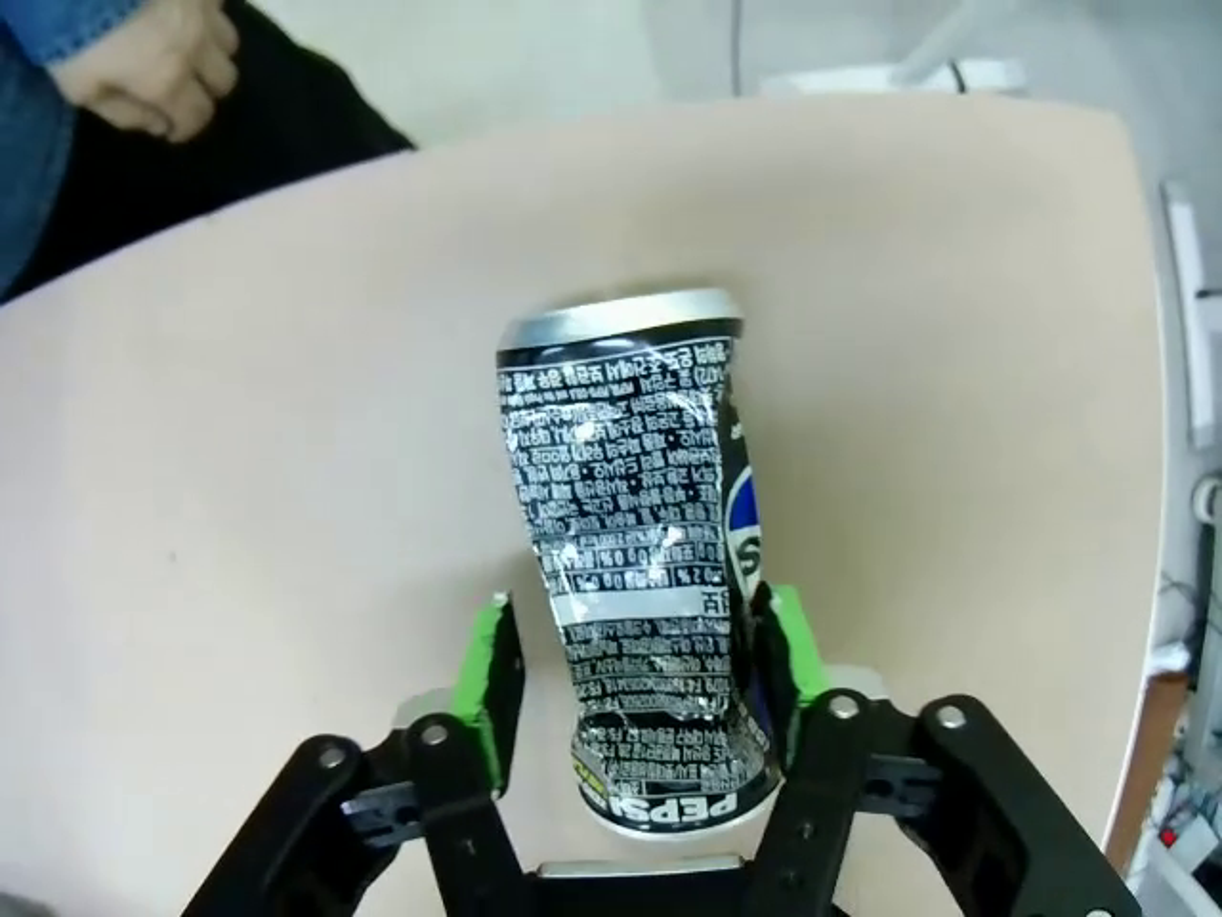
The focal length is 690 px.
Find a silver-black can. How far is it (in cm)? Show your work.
Pixel: (621, 428)
Edges: (543, 573), (758, 555)
Apparent size = sqrt((758 - 543)**2 + (573 - 555)**2) = 216 px
Real size ~ 4.2 cm
Depth = focal length * real size / apparent size = 690 * 4.2 / 216 = 13.4 cm
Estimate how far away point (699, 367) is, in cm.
12.3
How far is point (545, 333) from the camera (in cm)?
12.6
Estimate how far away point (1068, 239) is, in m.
0.151
